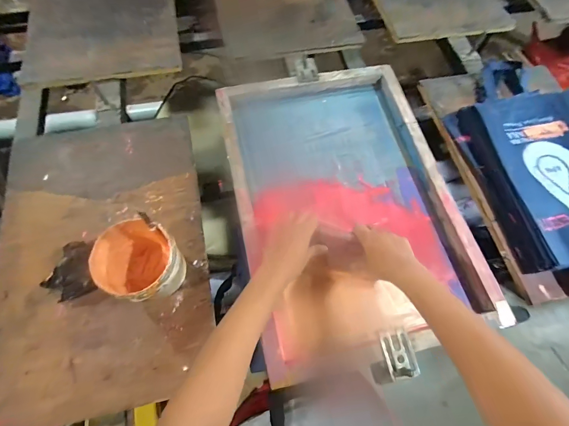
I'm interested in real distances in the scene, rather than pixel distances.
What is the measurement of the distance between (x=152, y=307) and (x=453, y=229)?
61.9 centimetres

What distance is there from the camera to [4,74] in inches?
54.67

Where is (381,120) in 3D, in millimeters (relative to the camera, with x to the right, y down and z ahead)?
(249, -236, 763)

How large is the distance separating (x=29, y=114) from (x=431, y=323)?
1133mm

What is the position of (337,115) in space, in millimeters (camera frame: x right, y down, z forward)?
(138, -253, 771)

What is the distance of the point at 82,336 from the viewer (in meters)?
0.539

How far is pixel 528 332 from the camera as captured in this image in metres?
1.339

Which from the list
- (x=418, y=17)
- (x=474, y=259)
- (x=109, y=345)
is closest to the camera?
(x=109, y=345)

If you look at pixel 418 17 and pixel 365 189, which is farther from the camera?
pixel 418 17

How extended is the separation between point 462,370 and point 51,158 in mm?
886

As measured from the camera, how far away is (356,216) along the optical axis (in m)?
0.650

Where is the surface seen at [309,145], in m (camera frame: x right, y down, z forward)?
(0.060, -0.163, 0.714)

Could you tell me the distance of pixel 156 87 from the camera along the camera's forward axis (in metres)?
2.016

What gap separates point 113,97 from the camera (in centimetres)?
78.4

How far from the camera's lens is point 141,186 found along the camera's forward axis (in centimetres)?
66.3

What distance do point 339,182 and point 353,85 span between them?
0.273m

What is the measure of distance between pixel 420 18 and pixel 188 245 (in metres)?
1.062

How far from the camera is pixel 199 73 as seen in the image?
84.29 inches

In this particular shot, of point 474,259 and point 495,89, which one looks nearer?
point 474,259

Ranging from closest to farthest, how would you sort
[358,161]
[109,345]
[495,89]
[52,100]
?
[109,345], [358,161], [495,89], [52,100]

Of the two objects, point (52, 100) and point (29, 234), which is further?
point (52, 100)

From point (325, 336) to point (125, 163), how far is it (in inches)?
21.99

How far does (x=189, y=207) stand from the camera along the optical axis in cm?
64.4
